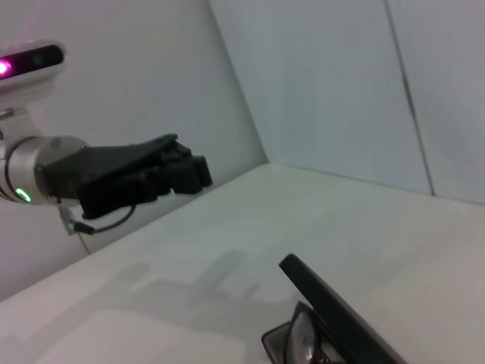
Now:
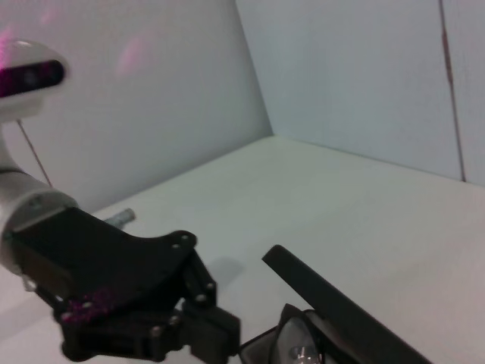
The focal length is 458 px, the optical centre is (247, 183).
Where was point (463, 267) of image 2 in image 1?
[431, 266]
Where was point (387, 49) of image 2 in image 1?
[360, 88]
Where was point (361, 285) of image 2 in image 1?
[350, 287]
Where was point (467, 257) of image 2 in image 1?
[434, 258]
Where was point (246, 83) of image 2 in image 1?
[241, 117]
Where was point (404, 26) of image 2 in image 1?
[372, 69]
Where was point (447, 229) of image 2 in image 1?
[419, 236]
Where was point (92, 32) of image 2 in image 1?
[103, 84]
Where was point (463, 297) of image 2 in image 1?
[431, 290]
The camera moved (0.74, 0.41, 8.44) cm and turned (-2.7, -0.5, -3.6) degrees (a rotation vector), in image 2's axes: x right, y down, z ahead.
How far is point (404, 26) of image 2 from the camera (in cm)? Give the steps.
Match in image 1: (372, 69)
Lens distortion: small
Corrected for the turn = (372, 69) rotated by (2.7, 0.5, 3.6) degrees = (386, 54)
Disparity in y = 54 - 26 = 28 px
Pixels from centre = 54 - 183 = -129 px
Depth = (focal length * move down - pixels from centre * move ahead) / disparity = (458 * 0.41 - (-129) * 8.44) / 28 = (187.78 - (-1088.76)) / 28 = 1276.54 / 28 = 45.6 cm
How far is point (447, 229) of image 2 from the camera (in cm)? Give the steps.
Match in image 1: (419, 236)
Lens distortion: small
Corrected for the turn = (419, 236) rotated by (2.7, 0.5, 3.6) degrees = (420, 225)
Disparity in x = 420 - 447 = -27 px
Pixels from centre = 420 - 247 = 173 px
Depth = (focal length * move right - pixels from centre * move ahead) / disparity = (458 * 0.74 - 173 * 8.44) / (-27) = (338.92 - 1460.12) / (-27) = -1121.2 / (-27) = 41.5 cm
